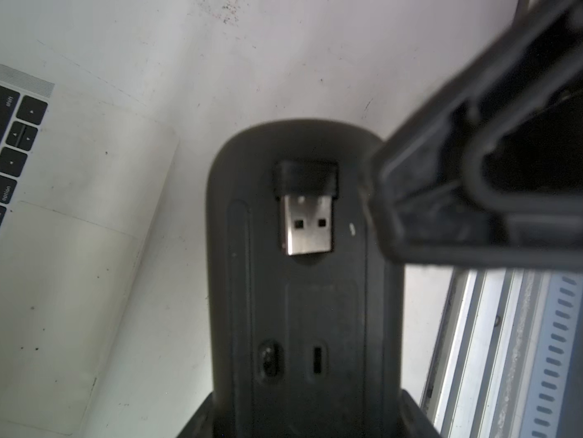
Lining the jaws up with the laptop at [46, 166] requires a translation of 192 millimetres left and 45 millimetres up.
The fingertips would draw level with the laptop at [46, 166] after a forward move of 140 millimetres.
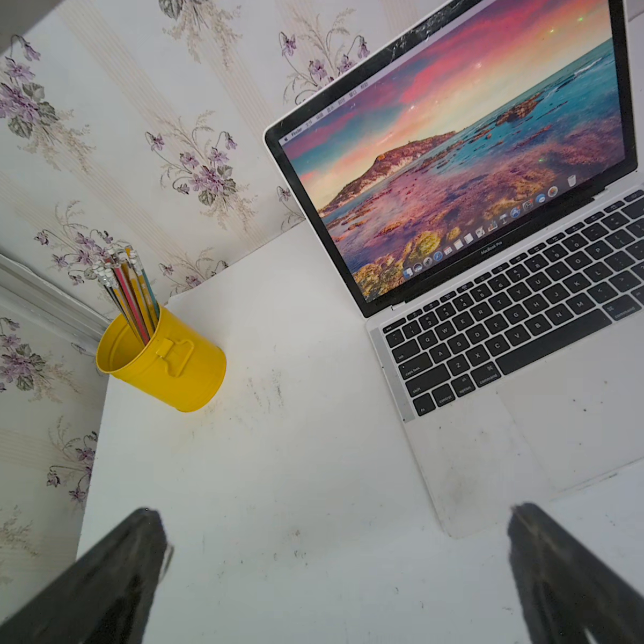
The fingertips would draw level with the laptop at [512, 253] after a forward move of 289 millimetres.
